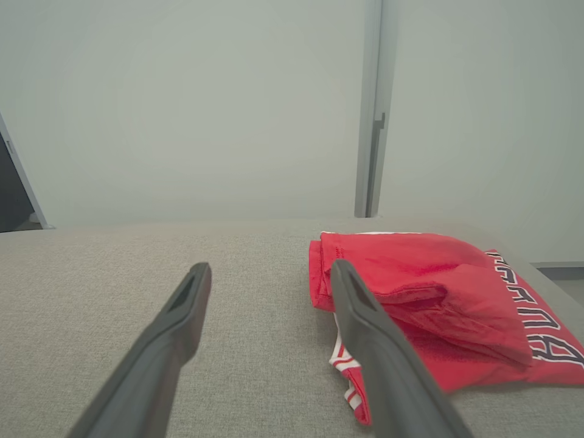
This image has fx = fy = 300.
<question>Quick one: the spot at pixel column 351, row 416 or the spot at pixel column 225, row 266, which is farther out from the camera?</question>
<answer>The spot at pixel column 225, row 266</answer>
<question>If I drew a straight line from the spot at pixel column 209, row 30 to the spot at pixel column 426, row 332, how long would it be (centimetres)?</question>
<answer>Approximately 73.7 cm</answer>
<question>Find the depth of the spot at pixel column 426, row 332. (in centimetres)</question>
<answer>Approximately 24.9 cm</answer>
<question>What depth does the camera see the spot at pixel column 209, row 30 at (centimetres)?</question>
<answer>Approximately 68.4 cm</answer>
